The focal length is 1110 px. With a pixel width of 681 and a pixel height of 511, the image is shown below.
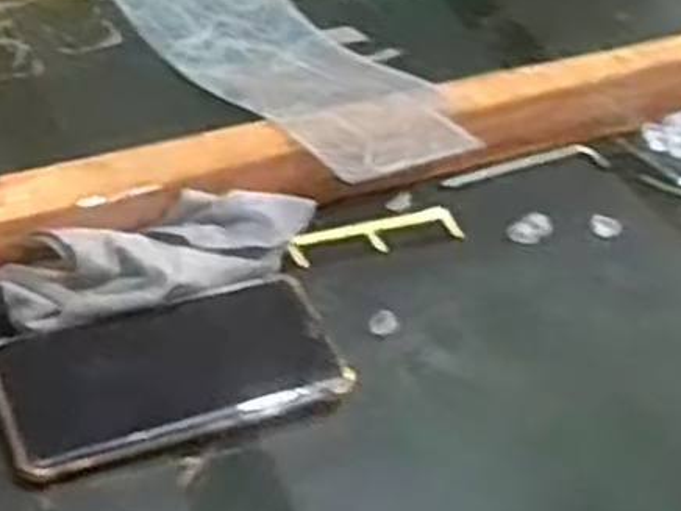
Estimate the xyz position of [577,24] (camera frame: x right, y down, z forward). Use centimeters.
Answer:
(17.3, -17.3, 86.9)

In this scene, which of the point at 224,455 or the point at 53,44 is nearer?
the point at 224,455

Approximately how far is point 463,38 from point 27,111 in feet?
1.091

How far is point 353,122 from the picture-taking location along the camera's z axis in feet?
2.061

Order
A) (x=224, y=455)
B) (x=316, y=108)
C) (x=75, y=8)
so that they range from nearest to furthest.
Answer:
(x=224, y=455) → (x=316, y=108) → (x=75, y=8)

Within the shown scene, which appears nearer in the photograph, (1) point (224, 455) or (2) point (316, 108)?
(1) point (224, 455)

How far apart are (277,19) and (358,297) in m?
0.251

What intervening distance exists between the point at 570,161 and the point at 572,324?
5.37 inches

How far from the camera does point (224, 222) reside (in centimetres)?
56.5

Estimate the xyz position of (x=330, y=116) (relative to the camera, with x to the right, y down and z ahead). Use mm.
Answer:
(-7, -78, 632)

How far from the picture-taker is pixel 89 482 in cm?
47.1

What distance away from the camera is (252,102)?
0.645 m

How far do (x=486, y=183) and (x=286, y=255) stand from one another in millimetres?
144

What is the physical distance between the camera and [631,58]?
748mm

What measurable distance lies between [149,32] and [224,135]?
0.153 meters

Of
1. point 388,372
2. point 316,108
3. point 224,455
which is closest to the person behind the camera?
point 224,455

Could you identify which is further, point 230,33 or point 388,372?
point 230,33

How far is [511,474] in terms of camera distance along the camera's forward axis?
0.552 m

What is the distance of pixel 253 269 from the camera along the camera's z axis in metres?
0.560

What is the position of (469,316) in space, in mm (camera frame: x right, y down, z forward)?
(65, 32, 602)

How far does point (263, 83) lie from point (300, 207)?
120mm

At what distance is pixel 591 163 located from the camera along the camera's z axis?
2.360 ft

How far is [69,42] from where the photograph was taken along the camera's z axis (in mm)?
686
